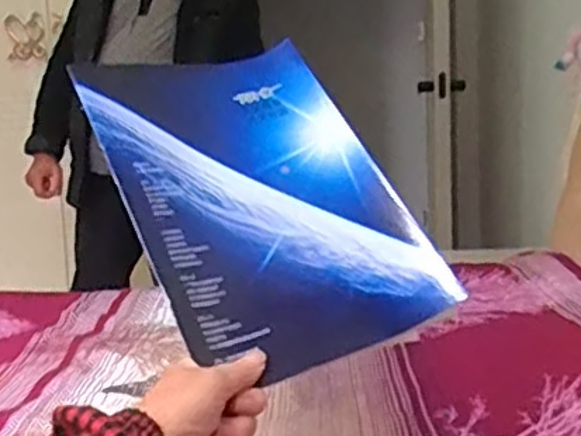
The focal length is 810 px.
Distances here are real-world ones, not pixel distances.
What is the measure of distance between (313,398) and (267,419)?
98 millimetres

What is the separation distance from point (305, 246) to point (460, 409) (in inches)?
21.31

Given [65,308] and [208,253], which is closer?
[208,253]

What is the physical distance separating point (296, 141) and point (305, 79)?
67 millimetres

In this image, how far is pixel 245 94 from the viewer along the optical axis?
67.8 cm

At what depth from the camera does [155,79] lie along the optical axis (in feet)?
2.186

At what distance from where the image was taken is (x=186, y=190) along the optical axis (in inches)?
23.59

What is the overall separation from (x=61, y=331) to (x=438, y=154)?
1.385 metres

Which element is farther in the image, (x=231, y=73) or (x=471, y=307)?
(x=471, y=307)

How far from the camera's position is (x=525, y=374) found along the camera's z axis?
1.102 m

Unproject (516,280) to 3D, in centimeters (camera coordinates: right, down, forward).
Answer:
(43.5, 12.0, 155.9)

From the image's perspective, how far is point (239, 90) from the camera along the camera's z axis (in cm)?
68.4

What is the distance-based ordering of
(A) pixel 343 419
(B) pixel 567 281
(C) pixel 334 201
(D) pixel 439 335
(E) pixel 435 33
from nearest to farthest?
(C) pixel 334 201, (A) pixel 343 419, (D) pixel 439 335, (B) pixel 567 281, (E) pixel 435 33

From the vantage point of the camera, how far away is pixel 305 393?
114.7 centimetres

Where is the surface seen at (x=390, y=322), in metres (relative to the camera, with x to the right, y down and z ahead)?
(0.072, 0.075, 0.580)

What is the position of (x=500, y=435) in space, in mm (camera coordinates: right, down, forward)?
(253, 262, 978)

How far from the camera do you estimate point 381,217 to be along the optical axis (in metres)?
0.652

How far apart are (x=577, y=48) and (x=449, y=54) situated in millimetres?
781

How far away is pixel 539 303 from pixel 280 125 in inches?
34.40

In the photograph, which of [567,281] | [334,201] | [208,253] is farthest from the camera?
[567,281]

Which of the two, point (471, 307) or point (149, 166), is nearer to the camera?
point (149, 166)

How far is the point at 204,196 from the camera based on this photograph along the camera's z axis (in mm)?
606

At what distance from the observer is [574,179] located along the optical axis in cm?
178.6
